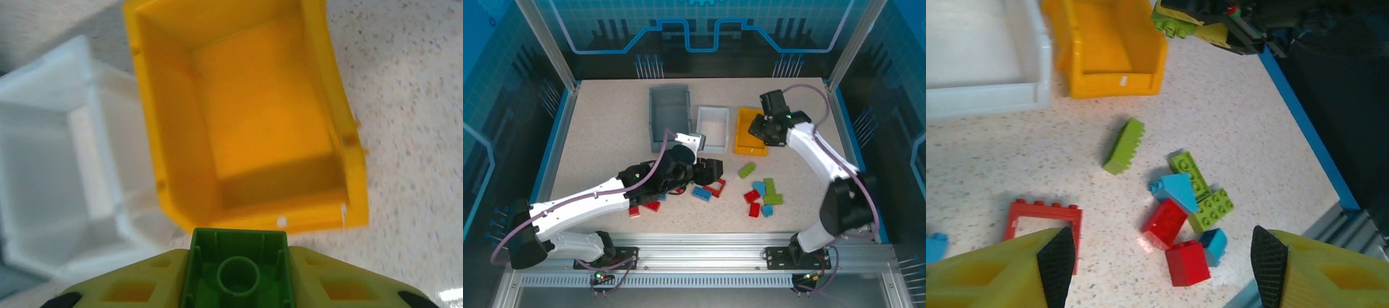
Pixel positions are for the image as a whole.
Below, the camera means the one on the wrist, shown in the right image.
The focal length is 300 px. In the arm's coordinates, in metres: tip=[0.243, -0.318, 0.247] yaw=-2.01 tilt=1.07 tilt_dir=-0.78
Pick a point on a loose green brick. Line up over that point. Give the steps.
Loose green brick: pixel (1124, 145)
Spot straight below the gripper: (1028, 278)
Error right in the image ≈ 0.068 m
Error up in the image ≈ 0.137 m
Image right, in the arm's axes = (cos(yaw), sin(yaw)) = (cos(-2.01), sin(-2.01)) = (-0.425, -0.905)
Image up, in the arm's axes = (-sin(yaw), cos(yaw)) = (0.905, -0.425)
Move = error right × image right + error up × image up = 0.068 × (-0.425, -0.905) + 0.137 × (0.905, -0.425) = (0.095, -0.120) m
Target = tip + move = (0.243, -0.318) + (0.095, -0.120) = (0.338, -0.438) m
Distance to move = √(0.095² + (-0.120)²) = 0.153 m
Lined up before moving (within 0.02 m)? 0.153 ≥ 0.02, so no
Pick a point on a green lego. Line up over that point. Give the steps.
Green lego: pixel (1171, 21)
Spot straight below the gripper: (1028, 278)
Error right in the image ≈ 0.053 m
Error up in the image ≈ 0.205 m
Image right, in the arm's axes = (cos(yaw), sin(yaw)) = (cos(-2.01), sin(-2.01)) = (-0.425, -0.905)
Image up, in the arm's axes = (-sin(yaw), cos(yaw)) = (0.905, -0.425)
Move = error right × image right + error up × image up = 0.053 × (-0.425, -0.905) + 0.205 × (0.905, -0.425) = (0.163, -0.135) m
Target = tip + move = (0.243, -0.318) + (0.163, -0.135) = (0.406, -0.453) m
Distance to move = √(0.163² + (-0.135)²) = 0.212 m
Lined up before moving (within 0.02 m)? 0.212 ≥ 0.02, so no
